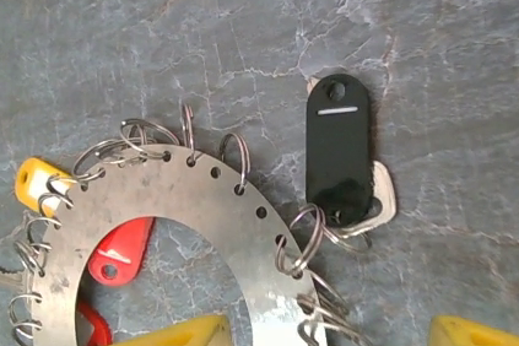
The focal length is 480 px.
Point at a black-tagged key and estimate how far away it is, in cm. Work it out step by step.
Location: (339, 149)
Endpoints: (339, 74), (339, 226)
Apparent size = 226 - 74 = 152 px
True size: about 4.8 cm
Distance = focal length * true size / apparent size = 480 * 4.8 / 152 = 15.2 cm
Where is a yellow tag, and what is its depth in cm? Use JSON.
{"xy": [34, 179], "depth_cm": 22.4}
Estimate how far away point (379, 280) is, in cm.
14.6
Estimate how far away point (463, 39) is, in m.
0.140
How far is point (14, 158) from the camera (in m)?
0.239
